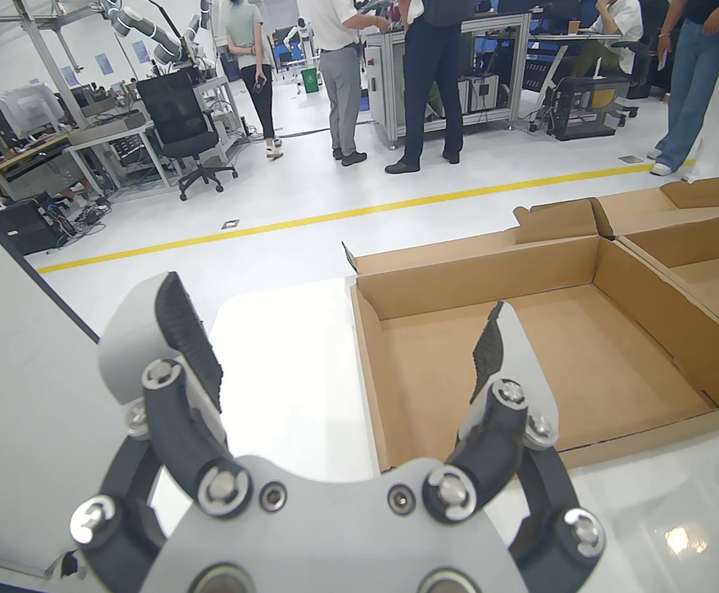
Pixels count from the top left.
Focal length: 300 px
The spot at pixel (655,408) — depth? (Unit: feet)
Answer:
0.9 feet
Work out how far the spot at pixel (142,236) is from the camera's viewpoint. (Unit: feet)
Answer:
7.5 feet
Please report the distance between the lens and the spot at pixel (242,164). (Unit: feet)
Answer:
10.7 feet
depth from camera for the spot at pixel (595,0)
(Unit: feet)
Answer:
7.4 feet
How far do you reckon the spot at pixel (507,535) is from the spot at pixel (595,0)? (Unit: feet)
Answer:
12.5 feet
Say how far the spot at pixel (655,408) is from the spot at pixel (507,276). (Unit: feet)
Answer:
0.6 feet
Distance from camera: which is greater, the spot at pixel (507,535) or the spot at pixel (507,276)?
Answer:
The spot at pixel (507,276)
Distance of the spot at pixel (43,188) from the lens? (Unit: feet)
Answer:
8.5 feet
